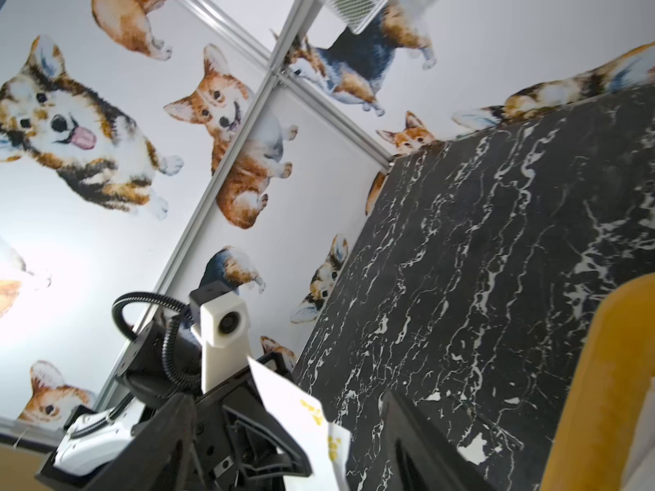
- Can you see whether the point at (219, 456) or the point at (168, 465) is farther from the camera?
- the point at (219, 456)
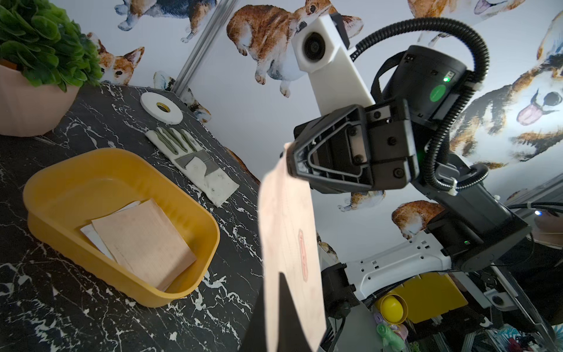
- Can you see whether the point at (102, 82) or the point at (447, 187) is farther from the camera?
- the point at (102, 82)
